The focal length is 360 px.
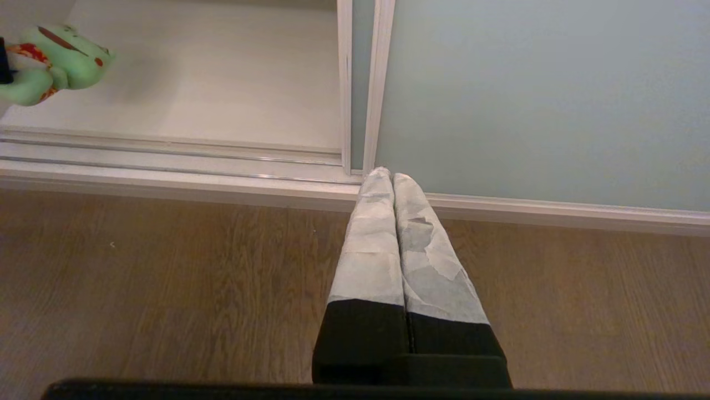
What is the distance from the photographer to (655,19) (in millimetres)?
348

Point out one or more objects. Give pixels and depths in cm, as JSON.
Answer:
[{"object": "sliding wardrobe door", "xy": [543, 100], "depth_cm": 44.2}]

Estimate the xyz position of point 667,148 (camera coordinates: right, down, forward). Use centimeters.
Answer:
(45.3, -7.6, 51.5)

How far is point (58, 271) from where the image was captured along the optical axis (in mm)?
672

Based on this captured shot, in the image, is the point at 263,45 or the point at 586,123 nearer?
the point at 586,123

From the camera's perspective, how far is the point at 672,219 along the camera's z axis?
2.270ft

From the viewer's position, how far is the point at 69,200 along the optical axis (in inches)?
28.95

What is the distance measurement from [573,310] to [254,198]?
2.088ft

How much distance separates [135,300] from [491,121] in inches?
26.59

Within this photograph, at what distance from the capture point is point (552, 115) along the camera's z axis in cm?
46.4

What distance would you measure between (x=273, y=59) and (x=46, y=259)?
0.60m

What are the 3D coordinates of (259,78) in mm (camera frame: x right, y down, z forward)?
(-211, -268, 788)

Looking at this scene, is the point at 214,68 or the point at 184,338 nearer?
the point at 184,338

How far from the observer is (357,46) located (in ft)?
1.39

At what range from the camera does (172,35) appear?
835 mm

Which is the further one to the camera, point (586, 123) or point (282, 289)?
point (282, 289)

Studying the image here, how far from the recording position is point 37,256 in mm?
684

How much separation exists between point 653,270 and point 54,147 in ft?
3.93
